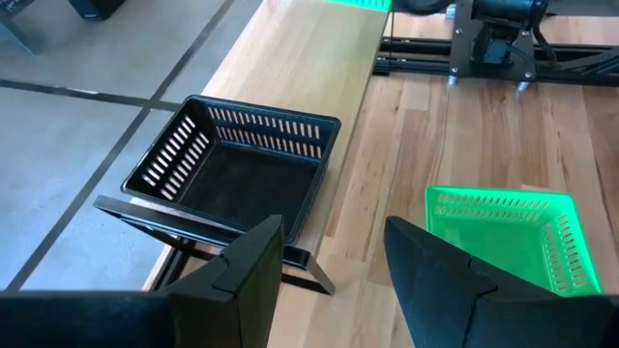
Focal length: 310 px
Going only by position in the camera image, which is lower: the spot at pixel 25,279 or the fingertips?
The spot at pixel 25,279 is lower in the camera image.
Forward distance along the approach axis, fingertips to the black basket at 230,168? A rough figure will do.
Roughly 196 mm.
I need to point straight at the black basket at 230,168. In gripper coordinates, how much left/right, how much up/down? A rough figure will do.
You'd move 91 mm left and 42 mm down.
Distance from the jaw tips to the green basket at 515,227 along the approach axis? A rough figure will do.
About 239 mm, forward only.
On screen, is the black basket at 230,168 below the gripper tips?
No.
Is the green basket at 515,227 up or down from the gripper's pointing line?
It's down.
